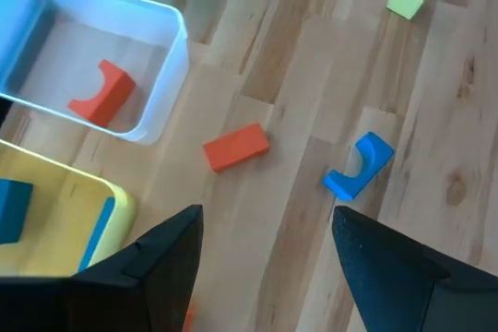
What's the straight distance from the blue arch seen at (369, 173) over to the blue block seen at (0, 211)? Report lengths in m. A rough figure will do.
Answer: Straight line: 0.34 m.
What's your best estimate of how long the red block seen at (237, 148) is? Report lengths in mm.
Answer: close to 64 mm
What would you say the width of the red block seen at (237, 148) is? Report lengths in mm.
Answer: It's about 31 mm across.
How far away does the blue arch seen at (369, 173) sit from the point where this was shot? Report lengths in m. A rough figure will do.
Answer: About 0.27 m.
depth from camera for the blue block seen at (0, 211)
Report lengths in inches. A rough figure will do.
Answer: About 11 in from the camera.
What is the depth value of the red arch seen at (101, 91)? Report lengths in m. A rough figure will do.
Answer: Close to 0.29 m.
